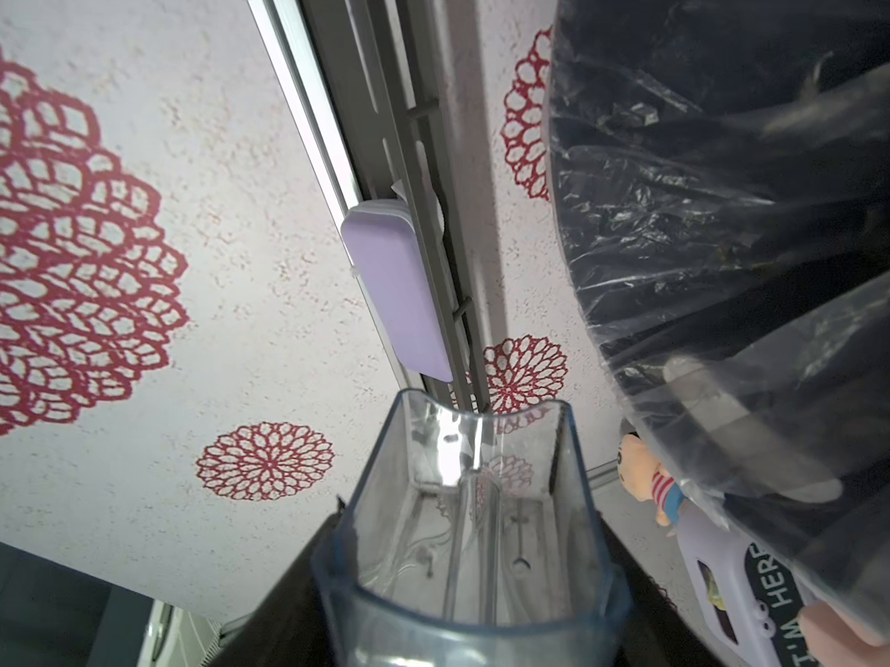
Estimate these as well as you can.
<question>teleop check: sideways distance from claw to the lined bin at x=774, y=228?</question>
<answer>I'd say 14.4 centimetres to the right.</answer>
